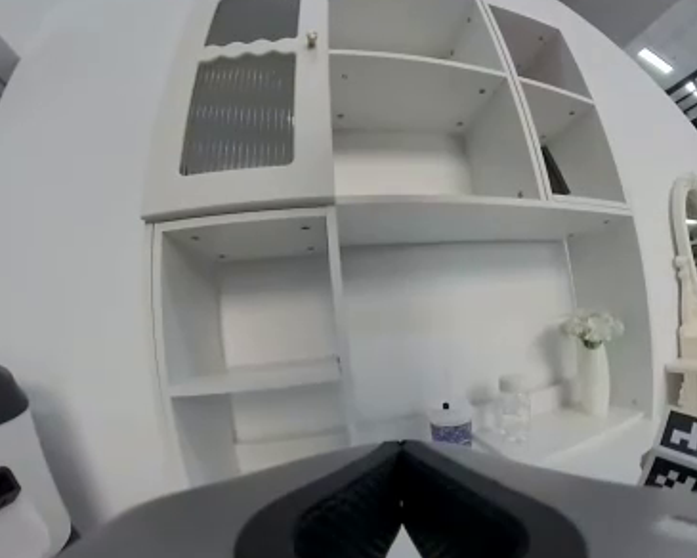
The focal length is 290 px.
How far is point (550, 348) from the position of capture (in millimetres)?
669

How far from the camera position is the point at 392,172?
0.71 metres

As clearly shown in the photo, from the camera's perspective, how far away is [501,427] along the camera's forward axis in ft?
1.77

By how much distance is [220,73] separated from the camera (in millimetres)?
445

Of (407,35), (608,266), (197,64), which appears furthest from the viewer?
(407,35)

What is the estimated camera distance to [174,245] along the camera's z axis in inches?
17.63

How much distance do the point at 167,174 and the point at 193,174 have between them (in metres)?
0.04

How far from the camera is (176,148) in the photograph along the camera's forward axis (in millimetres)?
416

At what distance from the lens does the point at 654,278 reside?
73.6 centimetres

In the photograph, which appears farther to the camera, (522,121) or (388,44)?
(388,44)

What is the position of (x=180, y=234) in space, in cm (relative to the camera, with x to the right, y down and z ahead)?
(-26.2, -7.1, 43.0)

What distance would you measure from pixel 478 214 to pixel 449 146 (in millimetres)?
338

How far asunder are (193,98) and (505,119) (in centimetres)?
61.5

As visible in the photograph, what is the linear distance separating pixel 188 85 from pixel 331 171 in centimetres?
31.5

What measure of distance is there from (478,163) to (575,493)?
77.0 centimetres

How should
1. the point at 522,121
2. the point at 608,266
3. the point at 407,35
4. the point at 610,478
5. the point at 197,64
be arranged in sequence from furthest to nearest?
1. the point at 407,35
2. the point at 608,266
3. the point at 522,121
4. the point at 197,64
5. the point at 610,478

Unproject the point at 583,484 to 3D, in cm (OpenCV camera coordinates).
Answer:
(6.5, 5.9, 5.3)

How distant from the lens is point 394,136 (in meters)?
0.72

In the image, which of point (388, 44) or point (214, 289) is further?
point (388, 44)

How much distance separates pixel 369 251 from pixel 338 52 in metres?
0.42

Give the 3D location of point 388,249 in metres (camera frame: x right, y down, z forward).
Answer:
(0.094, -0.072, 0.683)

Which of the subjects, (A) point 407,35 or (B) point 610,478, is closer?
(B) point 610,478

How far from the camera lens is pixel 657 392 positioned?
415mm
